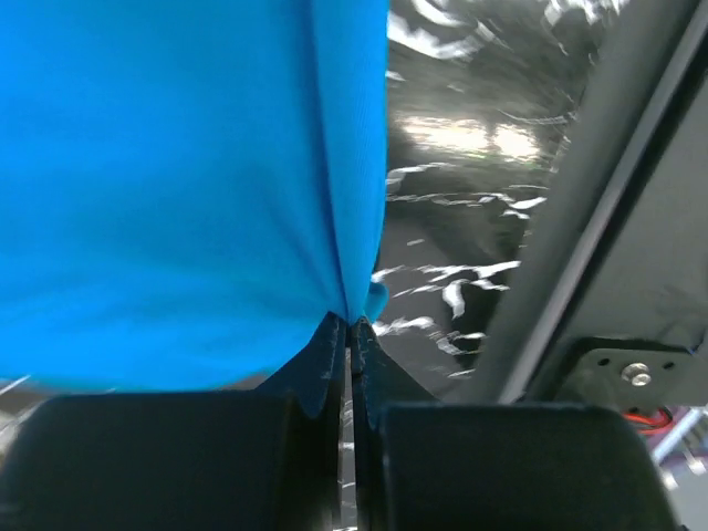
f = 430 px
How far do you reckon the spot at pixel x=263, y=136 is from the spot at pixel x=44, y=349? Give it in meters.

Around 0.156 meters, point to point.

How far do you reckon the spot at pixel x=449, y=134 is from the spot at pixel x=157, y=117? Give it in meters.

Around 0.110 meters, point to point.

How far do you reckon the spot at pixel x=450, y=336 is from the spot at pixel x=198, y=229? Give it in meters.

Around 0.139 meters, point to point.

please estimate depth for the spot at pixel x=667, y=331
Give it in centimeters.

Close to 23.5 centimeters.

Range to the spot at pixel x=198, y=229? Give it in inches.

I'd estimate 7.2 inches.

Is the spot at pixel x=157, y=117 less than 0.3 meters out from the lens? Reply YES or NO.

YES

